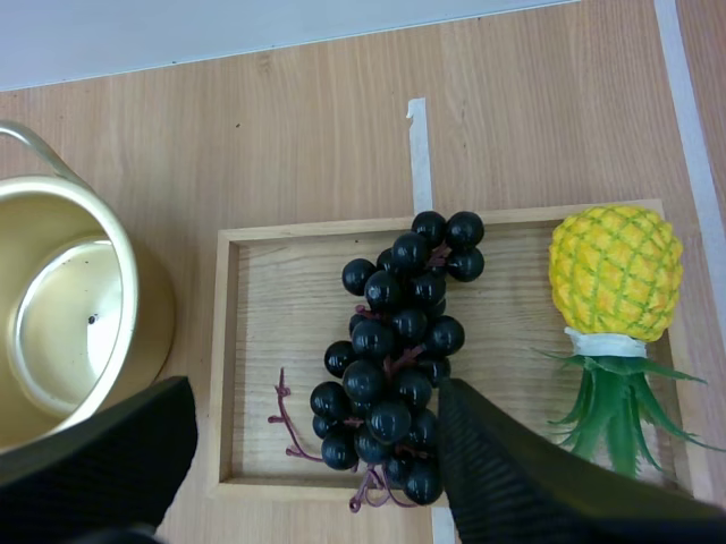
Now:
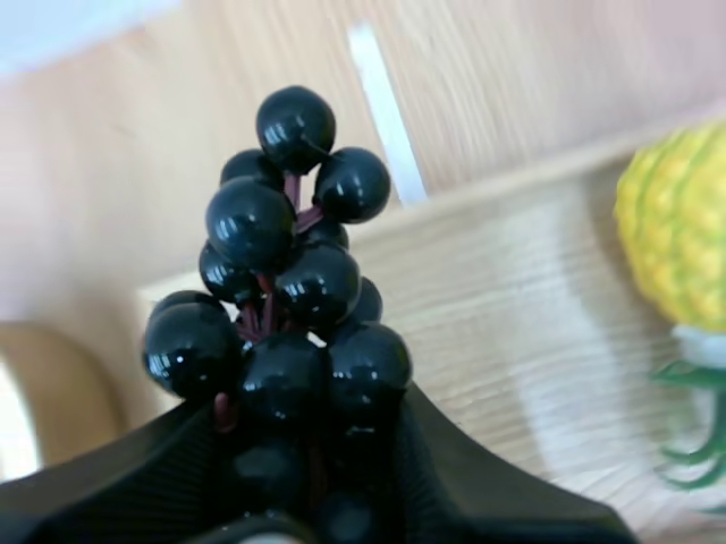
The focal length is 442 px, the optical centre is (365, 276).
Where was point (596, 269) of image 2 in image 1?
[534, 291]
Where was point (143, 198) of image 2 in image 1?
[235, 172]
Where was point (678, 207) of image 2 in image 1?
[578, 250]
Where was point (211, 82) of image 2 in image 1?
[305, 105]
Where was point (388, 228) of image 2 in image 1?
[401, 228]
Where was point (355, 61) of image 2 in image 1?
[408, 116]
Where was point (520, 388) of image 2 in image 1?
[464, 359]
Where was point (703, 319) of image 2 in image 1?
[579, 323]
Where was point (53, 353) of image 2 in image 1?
[147, 259]
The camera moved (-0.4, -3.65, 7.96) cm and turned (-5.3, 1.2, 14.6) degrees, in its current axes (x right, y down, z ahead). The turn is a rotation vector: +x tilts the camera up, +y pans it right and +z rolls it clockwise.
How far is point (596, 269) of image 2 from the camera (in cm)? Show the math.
Match in image 1: (534, 291)
Lens distortion: small
With the camera's turn undone = (534, 291) rotated by (5.3, -1.2, -14.6) degrees = (518, 209)
Disparity in x = 518 − 596 = -78 px
Pixels from centre = 518 − 365 = 153 px
Depth = (focal length × move right − pixels from centre × move ahead) ÷ disparity = (442 × (-0.4) − 153 × 7.96) ÷ (-78) = (-176.8 − 1217.88) ÷ (-78) = -1394.68 ÷ (-78) = 17.9 cm
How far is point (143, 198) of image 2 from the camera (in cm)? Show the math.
Match in image 1: (235, 172)
Lens distortion: small
With the camera's turn undone = (235, 172) rotated by (5.3, -1.2, -14.6) degrees = (194, 166)
Disparity in x = 194 − 143 = 51 px
Pixels from centre = 194 − 365 = -171 px
Depth = (focal length × move right − pixels from centre × move ahead) ÷ disparity = (442 × (-0.4) − (-171) × 7.96) ÷ 51 = (-176.8 − (-1361.16)) ÷ 51 = 1184.36 ÷ 51 = 23.2 cm
